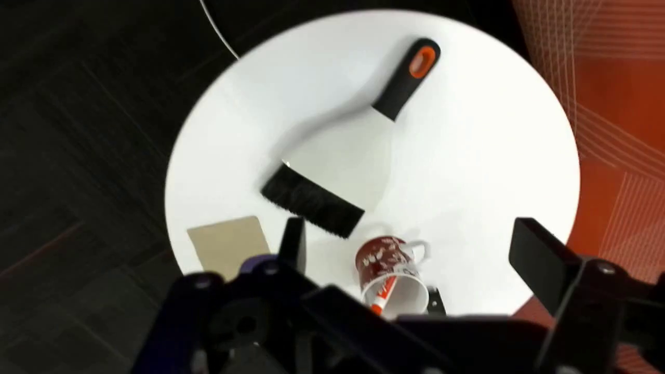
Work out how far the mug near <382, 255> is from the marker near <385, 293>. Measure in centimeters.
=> Approximately 5.1 cm.
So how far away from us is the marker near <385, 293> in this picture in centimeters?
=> Approximately 51.6 cm.
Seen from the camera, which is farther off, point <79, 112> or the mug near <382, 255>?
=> Point <79, 112>.
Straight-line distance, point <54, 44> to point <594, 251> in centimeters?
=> Approximately 146.7 cm.
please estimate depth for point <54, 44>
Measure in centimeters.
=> Approximately 114.3 cm.
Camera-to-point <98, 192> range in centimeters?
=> Approximately 134.7 cm.
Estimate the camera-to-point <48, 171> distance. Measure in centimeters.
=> Approximately 130.3 cm.
